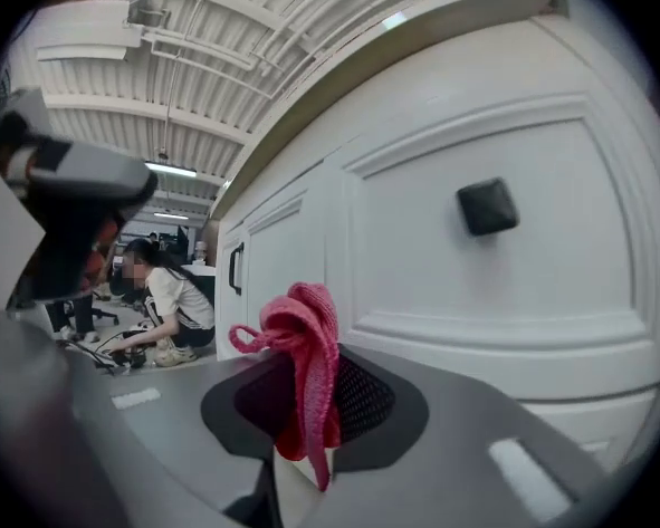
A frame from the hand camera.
Would the cloth at x=308, y=349 be more than 5 centimetres from the camera in this shot?
=> yes
How much more remote from the camera is the surface at x=372, y=160 than the surface at x=424, y=183?
=> Roughly 2.9 centimetres.
Give an estimate of the distance between the cloth at x=308, y=349 and the surface at x=307, y=299.
=> I get 3.1 centimetres.
